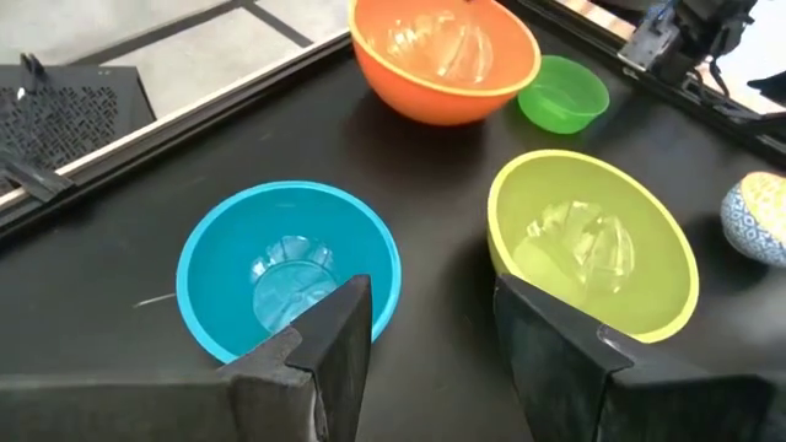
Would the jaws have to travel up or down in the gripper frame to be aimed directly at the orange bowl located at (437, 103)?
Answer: up
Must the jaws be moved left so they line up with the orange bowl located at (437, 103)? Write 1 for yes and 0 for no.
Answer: 0
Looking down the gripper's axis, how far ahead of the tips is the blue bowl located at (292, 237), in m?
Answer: approx. 0.230 m
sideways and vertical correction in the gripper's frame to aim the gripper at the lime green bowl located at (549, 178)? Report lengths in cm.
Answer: 14.3 cm right and 3.8 cm down
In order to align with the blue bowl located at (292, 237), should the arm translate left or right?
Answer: left
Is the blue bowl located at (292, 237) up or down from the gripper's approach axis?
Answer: down
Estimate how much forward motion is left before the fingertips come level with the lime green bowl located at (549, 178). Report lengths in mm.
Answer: approx. 296 mm
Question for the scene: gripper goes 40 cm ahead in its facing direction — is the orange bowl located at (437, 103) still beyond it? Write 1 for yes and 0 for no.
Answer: 0
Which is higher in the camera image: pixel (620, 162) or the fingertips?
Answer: pixel (620, 162)
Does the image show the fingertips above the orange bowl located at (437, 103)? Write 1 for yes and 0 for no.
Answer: 0
